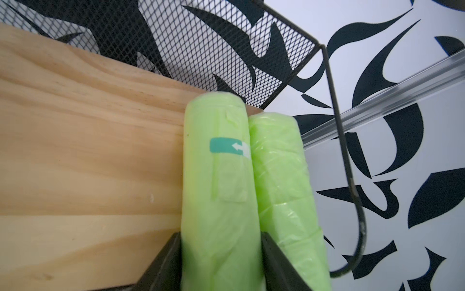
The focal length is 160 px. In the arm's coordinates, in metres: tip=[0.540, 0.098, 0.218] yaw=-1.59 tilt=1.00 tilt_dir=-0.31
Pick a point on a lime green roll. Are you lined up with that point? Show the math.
Lime green roll: at (218, 188)
Spot straight below the gripper: (225, 239)
Offset right in the image: about -0.012 m
Offset up in the image: about 0.022 m
Image right, in the arm's axes = (cos(yaw), sin(yaw)) = (cos(-1.59), sin(-1.59)) = (-0.019, -1.000)
Image up, in the arm's axes = (-sin(yaw), cos(yaw)) = (1.000, -0.019)
Move = offset right * image right + offset up * image up = -0.012 * (-0.019, -1.000) + 0.022 * (1.000, -0.019) = (0.022, 0.012) m
Target = tip + move = (0.540, 0.098) + (0.022, 0.012) = (0.562, 0.110) m
Distance to move = sqrt(0.022^2 + 0.012^2) = 0.025 m
Lined up (within 0.02 m)? 0.025 >= 0.02, so no
